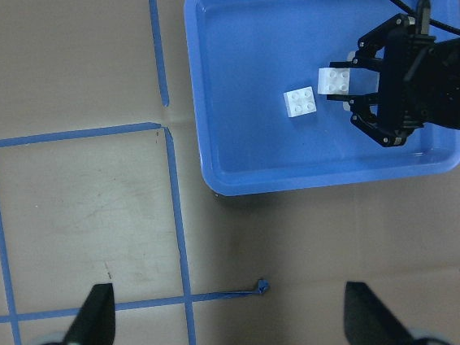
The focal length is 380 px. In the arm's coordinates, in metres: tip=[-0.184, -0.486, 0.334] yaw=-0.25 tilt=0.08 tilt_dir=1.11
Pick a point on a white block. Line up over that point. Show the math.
White block: at (300, 101)
Spot straight below the gripper: (210, 187)
Offset right in the picture ≈ 0.116 m
Offset up in the picture ≈ 0.105 m
Picture right, in the arm's axes = (cos(yaw), sin(yaw)) = (cos(-0.25), sin(-0.25)) = (0.969, -0.247)
Picture up, in the arm's axes = (-sin(yaw), cos(yaw)) = (0.247, 0.969)
Move = offset right × picture right + offset up × picture up = 0.116 × (0.969, -0.247) + 0.105 × (0.247, 0.969) = (0.138, 0.073) m
Target = tip + move = (-0.184, -0.486) + (0.138, 0.073) = (-0.046, -0.413) m
Length of the move = √(0.138² + 0.073²) = 0.156 m
Already lined up (within 0.02 m)? 0.156 ≥ 0.02, so no
